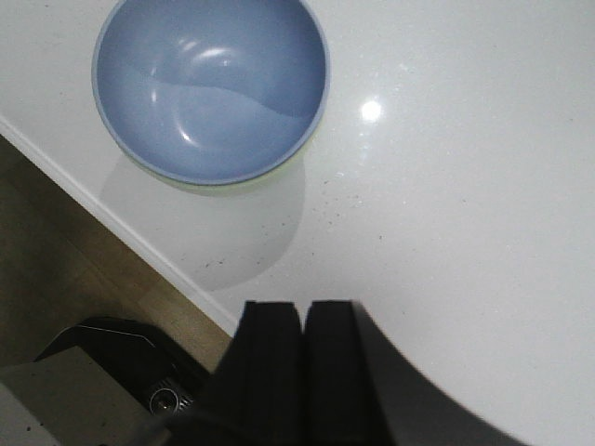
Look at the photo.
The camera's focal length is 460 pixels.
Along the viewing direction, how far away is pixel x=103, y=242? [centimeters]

The camera is 107.6 centimeters from pixel x=103, y=242.

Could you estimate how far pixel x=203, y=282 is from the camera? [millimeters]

I'd say 296 millimeters.

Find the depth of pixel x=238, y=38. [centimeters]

Around 31.2 centimeters.

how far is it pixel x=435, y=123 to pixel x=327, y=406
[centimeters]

Around 29.2 centimeters, point to point.

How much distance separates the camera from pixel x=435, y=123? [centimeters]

Pixel x=435, y=123 sits about 33.8 centimeters away.

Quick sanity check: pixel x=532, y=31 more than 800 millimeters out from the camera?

no

